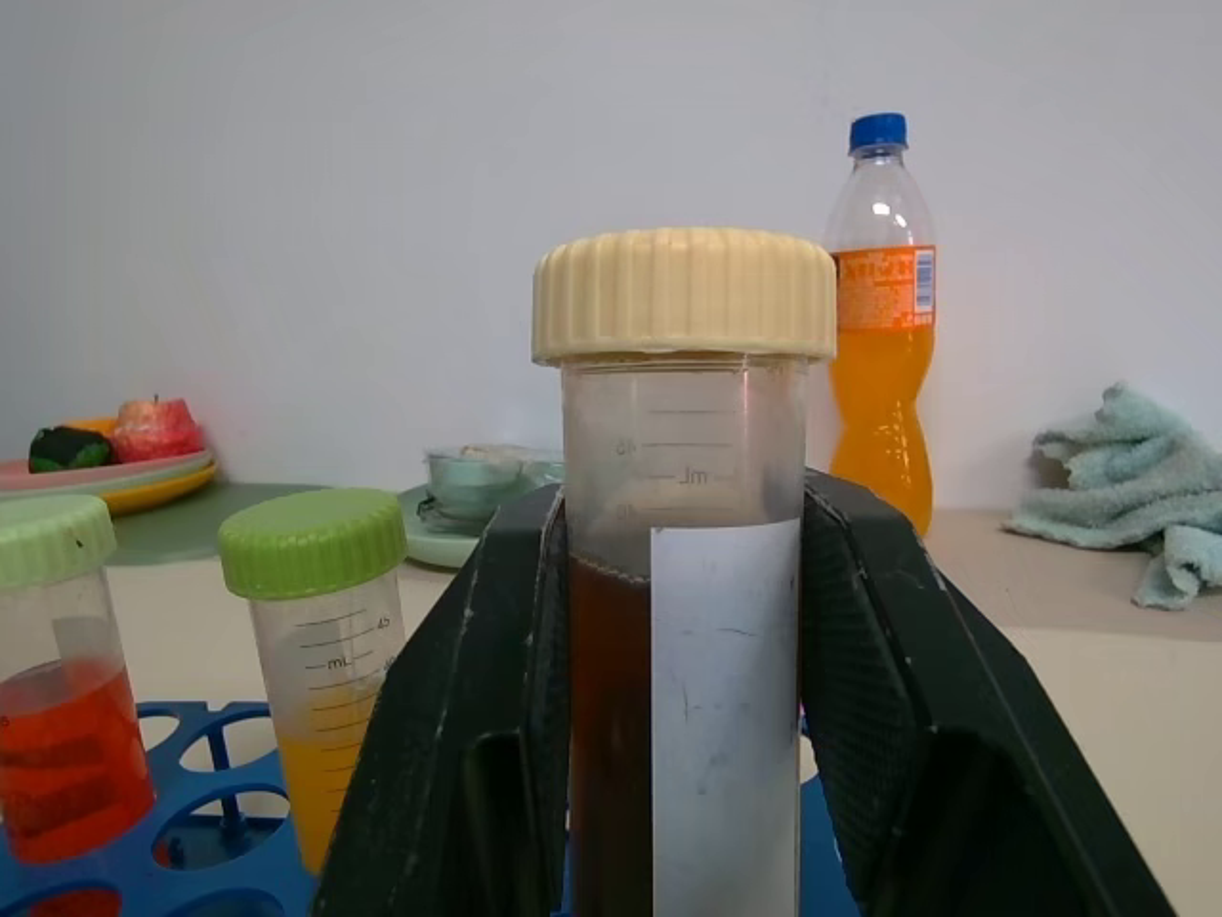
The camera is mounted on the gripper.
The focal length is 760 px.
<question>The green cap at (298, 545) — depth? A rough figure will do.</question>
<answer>Looks like 13cm.</answer>
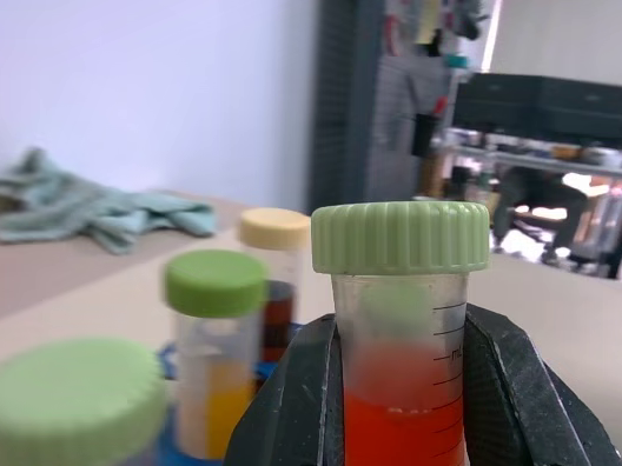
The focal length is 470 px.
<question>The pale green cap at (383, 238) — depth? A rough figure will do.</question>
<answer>Looks like 8cm.</answer>
